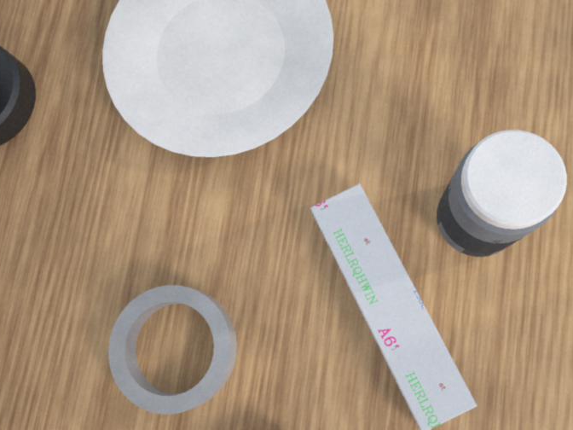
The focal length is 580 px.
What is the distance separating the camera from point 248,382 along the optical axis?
0.49m

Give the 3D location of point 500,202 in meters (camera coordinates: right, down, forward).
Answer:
(0.136, -0.008, 0.366)

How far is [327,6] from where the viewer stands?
534mm

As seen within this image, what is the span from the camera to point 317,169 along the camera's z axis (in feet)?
1.72

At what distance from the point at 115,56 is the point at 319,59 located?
193 mm

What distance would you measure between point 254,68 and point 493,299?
297mm

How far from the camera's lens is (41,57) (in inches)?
23.05

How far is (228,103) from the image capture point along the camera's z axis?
0.55 meters

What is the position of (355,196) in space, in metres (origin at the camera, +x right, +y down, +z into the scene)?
(0.057, -0.015, 0.477)

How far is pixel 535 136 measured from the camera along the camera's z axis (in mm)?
372

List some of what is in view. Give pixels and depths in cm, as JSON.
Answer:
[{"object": "jar", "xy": [500, 193], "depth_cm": 36.7}, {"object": "plate", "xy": [216, 69], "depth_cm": 55.3}, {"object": "box", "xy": [392, 309], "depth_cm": 45.5}]

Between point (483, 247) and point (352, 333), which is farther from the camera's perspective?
point (352, 333)

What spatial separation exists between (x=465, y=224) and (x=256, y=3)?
30.4cm

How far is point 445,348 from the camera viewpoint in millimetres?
444

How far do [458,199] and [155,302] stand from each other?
263 millimetres

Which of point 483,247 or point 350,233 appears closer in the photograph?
point 483,247

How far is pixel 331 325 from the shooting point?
49.5cm
